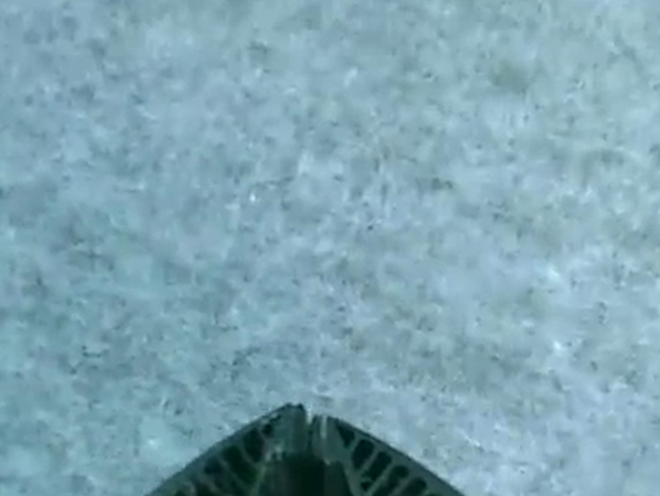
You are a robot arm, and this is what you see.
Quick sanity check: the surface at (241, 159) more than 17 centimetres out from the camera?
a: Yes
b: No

b

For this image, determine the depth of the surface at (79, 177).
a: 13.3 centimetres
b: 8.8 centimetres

a

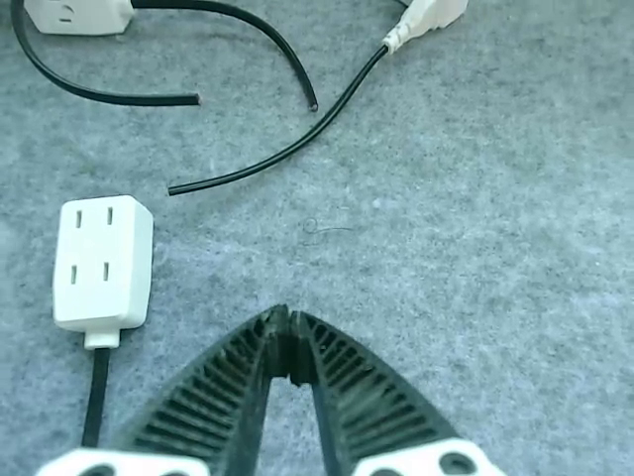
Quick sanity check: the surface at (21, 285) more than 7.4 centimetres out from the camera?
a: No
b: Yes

b

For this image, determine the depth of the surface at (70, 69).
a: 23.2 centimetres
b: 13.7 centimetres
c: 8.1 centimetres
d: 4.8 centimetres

a

